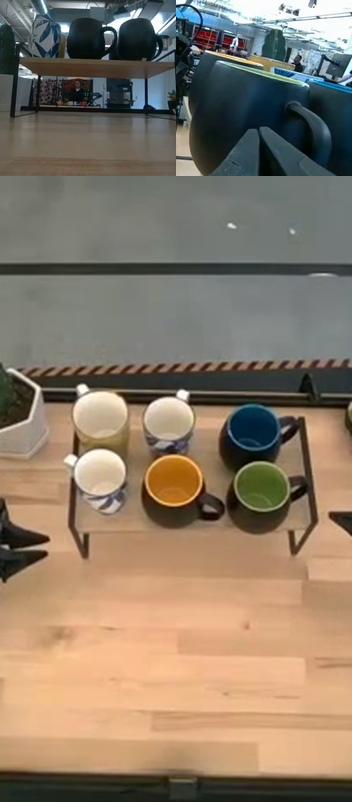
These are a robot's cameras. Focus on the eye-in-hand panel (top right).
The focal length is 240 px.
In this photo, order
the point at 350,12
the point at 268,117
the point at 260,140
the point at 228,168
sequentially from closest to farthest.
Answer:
the point at 228,168 → the point at 260,140 → the point at 268,117 → the point at 350,12

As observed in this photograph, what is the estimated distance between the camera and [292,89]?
162 mm

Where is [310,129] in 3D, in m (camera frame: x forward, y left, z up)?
(0.143, -0.027, -0.024)

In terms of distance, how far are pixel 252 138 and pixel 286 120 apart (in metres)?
0.067

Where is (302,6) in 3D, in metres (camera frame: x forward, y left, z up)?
(5.532, -0.820, 1.810)

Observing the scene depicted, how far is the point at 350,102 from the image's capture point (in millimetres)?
220

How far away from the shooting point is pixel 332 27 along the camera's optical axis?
5519 millimetres

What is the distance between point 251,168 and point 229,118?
0.285 feet

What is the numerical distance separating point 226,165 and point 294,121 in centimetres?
9.3

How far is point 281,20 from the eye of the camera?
5552 mm

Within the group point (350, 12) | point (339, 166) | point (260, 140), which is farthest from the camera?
point (350, 12)

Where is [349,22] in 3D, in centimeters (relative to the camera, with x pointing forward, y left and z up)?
(541.1, -179.0, 139.1)

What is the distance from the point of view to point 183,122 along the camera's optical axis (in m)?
0.720

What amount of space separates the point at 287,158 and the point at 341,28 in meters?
5.817

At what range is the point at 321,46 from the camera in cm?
566.1

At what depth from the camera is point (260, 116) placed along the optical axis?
152 mm

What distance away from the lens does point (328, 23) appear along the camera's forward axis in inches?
216.79

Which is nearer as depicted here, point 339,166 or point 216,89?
point 216,89

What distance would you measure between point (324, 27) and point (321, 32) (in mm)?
121

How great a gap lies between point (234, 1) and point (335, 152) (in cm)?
546.3

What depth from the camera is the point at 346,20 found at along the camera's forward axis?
5.422m

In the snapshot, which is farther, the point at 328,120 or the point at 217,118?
the point at 328,120

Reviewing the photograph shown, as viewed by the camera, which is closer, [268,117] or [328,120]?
[268,117]
